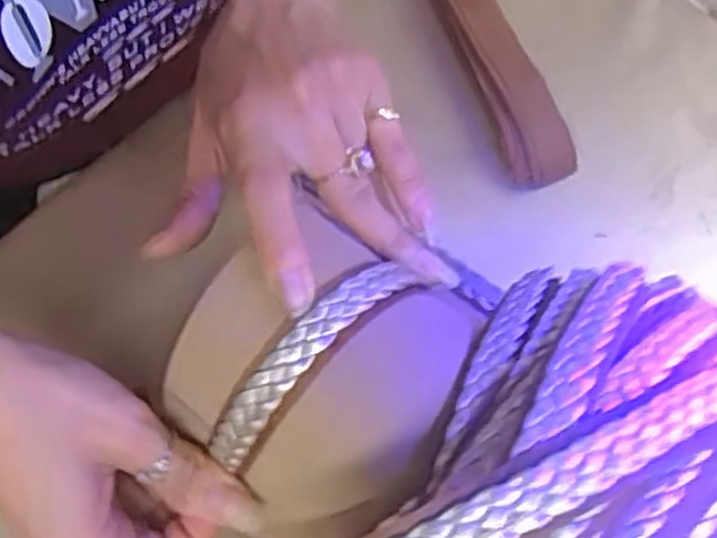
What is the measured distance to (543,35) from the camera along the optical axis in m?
0.455

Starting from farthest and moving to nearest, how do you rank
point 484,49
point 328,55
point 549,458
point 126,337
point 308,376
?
point 484,49
point 126,337
point 328,55
point 308,376
point 549,458

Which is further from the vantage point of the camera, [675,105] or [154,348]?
[675,105]

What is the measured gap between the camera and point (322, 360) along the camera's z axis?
0.912 feet

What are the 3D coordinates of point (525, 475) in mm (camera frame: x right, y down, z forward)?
(43, 52, 226)

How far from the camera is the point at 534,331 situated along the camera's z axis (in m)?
0.283

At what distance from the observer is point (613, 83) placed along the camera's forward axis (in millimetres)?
448

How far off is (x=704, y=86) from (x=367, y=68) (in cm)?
23.1

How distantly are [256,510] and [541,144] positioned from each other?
22.1 centimetres

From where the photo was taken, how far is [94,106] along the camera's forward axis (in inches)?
13.25

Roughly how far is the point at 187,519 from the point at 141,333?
0.094 m

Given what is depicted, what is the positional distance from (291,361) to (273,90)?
0.098m

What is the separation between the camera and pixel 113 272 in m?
0.394

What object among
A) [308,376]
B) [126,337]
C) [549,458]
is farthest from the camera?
[126,337]

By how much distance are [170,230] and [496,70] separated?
192 millimetres

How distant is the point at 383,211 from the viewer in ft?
1.054

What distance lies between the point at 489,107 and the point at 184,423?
0.222 m

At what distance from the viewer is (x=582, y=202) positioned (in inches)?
16.88

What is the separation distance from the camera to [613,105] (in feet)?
1.458

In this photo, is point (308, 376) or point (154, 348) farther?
point (154, 348)

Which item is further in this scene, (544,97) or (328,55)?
(544,97)

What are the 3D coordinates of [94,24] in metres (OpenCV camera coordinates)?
(-0.089, -0.082, 0.274)

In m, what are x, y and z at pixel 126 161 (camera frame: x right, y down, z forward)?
(-0.115, -0.054, 0.410)
